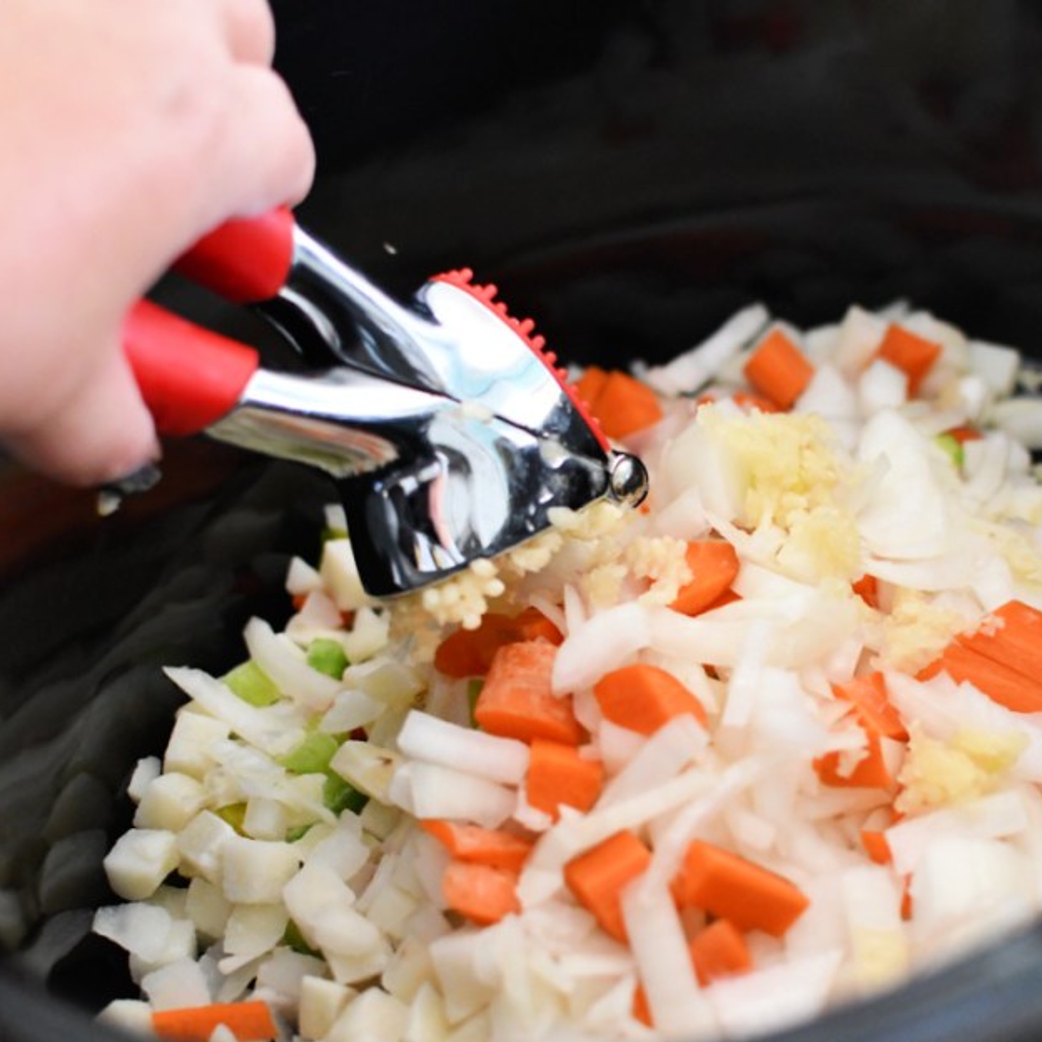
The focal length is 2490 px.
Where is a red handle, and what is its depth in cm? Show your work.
Position in the image: (184, 368)
Endpoints: (126, 316), (229, 409)
Span in the image = sqrt((229 - 126)^2 + (409 - 316)^2) = 139 px
Actual span ≈ 2.0 cm
Depth = focal length * actual span / span in the image = 2490 * 2.0 / 139 = 35.8 cm
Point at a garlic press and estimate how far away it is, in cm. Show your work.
Position in the image: (381, 399)
Endpoints: (139, 301), (637, 501)
Span in the image = sqrt((637 - 139)^2 + (501 - 301)^2) = 537 px
Actual span ≈ 8.7 cm
Depth = focal length * actual span / span in the image = 2490 * 8.7 / 537 = 40.3 cm
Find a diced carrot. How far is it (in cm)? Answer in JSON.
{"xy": [1007, 687], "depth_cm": 43.1}
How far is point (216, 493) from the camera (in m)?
0.48
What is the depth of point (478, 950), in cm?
39.0
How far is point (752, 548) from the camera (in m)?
0.44
